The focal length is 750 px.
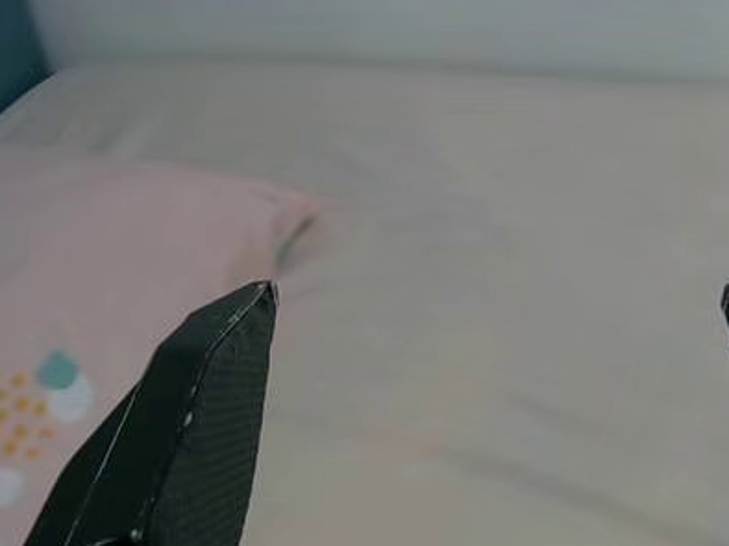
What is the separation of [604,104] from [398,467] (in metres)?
0.534

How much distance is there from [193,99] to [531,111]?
39.9 centimetres

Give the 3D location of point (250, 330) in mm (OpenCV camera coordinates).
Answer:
(-15, 7, 104)

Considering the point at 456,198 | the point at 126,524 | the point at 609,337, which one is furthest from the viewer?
the point at 456,198

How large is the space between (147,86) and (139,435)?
0.930 m

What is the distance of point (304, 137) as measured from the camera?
0.830 m

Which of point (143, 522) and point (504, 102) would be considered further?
point (504, 102)

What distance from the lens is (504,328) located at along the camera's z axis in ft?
1.971

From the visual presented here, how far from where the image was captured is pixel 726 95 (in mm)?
857

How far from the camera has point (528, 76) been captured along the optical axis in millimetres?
911

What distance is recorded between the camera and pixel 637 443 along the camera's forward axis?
509mm

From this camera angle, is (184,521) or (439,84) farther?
(439,84)

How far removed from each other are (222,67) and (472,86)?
320 mm

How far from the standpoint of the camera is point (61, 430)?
461 mm

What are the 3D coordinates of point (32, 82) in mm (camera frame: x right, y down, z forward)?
(-413, -240, 970)

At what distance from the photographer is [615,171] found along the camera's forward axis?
76.1 centimetres

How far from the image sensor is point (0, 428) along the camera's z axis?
1.469 feet

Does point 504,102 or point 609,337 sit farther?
point 504,102

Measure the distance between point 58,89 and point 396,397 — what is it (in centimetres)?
64.2

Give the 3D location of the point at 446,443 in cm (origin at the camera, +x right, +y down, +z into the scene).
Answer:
(5.7, 11.5, 52.5)

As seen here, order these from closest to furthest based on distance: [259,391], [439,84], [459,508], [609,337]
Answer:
[259,391], [459,508], [609,337], [439,84]

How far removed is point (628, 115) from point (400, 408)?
0.480 meters

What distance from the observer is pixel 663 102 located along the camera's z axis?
2.789 ft
